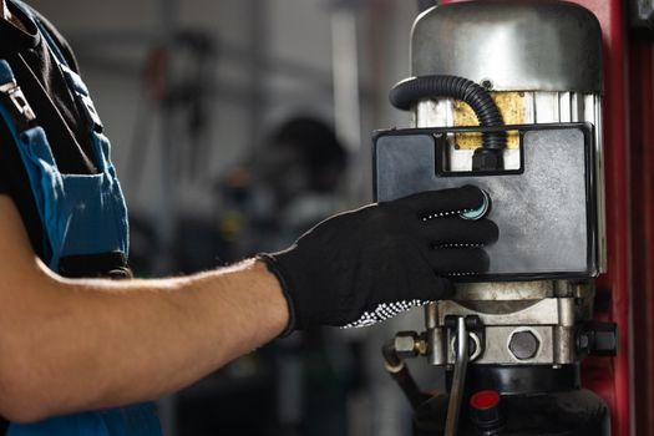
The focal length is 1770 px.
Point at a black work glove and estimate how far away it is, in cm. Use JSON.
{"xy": [381, 258], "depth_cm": 158.9}
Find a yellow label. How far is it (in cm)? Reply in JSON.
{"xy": [506, 110], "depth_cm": 162.8}
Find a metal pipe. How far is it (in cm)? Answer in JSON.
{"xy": [401, 375], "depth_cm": 173.8}
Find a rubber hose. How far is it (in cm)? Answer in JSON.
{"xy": [452, 91], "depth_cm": 160.7}
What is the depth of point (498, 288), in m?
1.62
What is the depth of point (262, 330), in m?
1.59
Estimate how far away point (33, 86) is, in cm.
176.9
